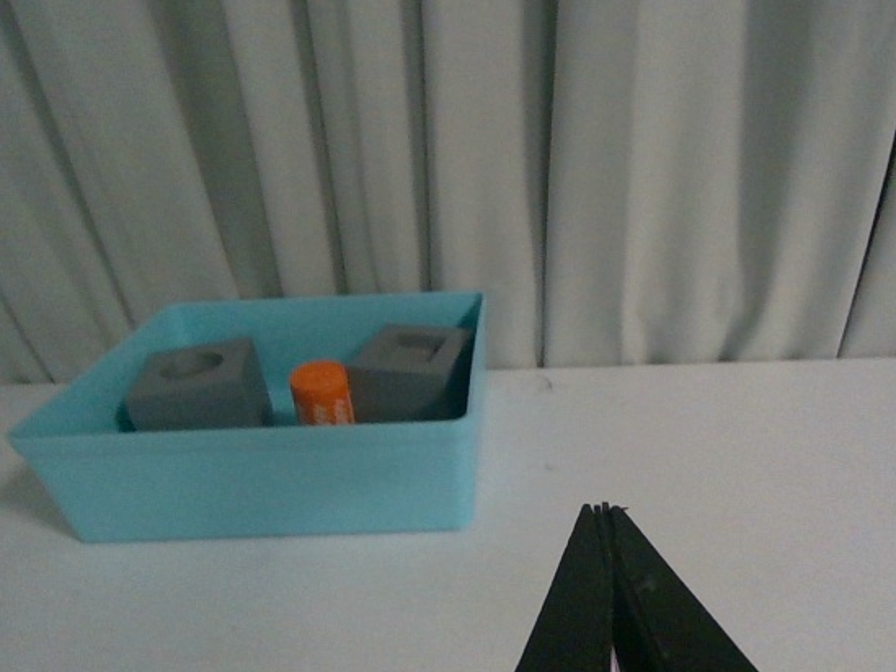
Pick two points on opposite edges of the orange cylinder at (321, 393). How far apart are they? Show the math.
Physical size ~ 4.3 cm
Opposite edges: (293, 398), (348, 389)
Size in the image = sqrt((348 - 293)**2 + (398 - 389)**2) = 56 px
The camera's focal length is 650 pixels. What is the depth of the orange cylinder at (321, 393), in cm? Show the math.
Distance from the camera = focal length * physical size / size in the image = 650 * 4.3 / 56 = 49.9 cm
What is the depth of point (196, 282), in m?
0.649
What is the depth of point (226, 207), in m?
0.626
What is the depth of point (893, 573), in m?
0.445
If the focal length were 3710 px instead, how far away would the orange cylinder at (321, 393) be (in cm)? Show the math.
Distance from the camera = focal length * physical size / size in the image = 3710 * 4.3 / 56 = 284.9 cm
